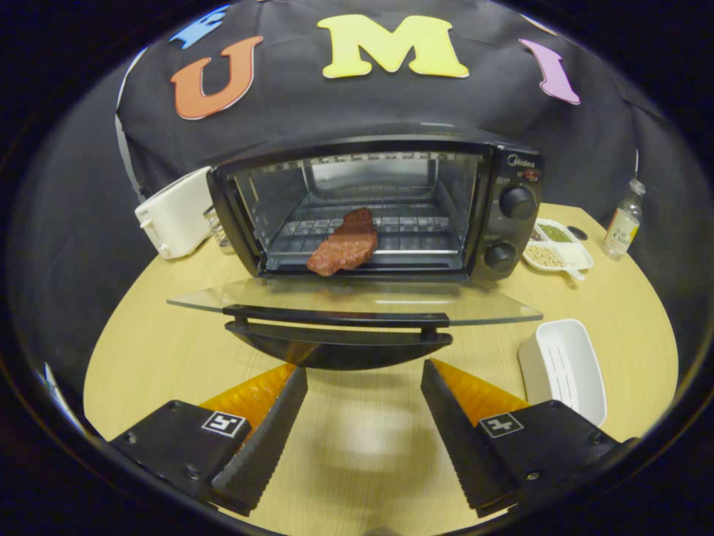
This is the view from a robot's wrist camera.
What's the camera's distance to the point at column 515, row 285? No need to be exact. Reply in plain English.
That's 28 centimetres.
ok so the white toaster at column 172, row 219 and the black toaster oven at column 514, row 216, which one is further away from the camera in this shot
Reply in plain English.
The farther one is the white toaster.
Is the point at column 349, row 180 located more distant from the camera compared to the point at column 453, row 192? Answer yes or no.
Yes.
